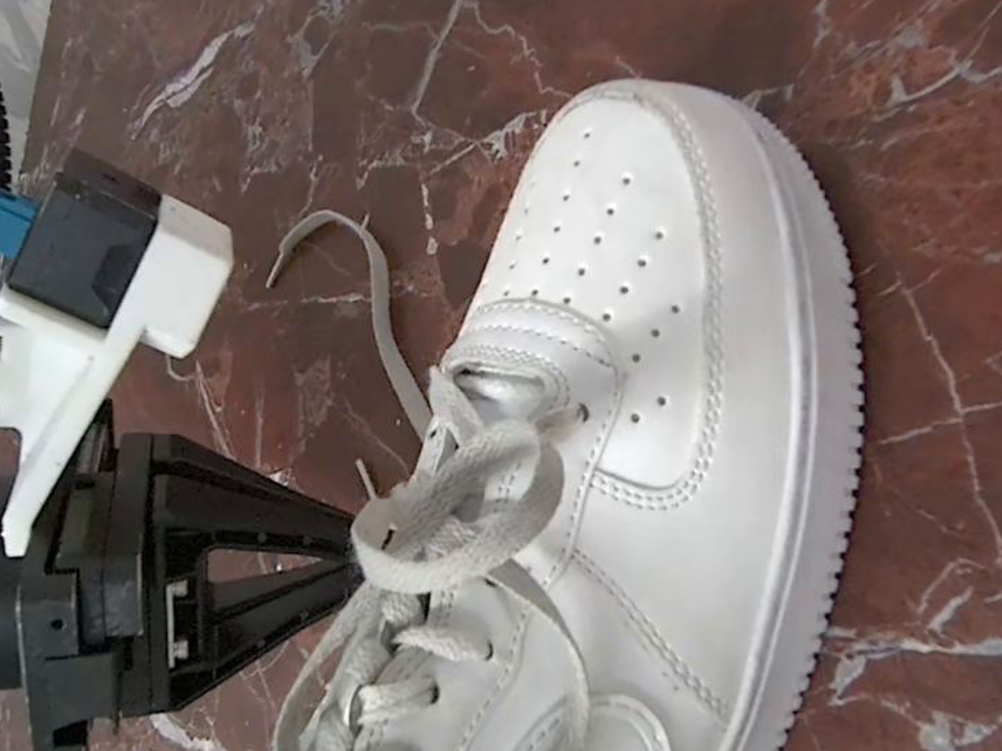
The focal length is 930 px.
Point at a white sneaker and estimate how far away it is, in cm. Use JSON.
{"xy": [546, 696], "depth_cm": 19.5}
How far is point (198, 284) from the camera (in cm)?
22.8
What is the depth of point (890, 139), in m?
0.233
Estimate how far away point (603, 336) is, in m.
0.208
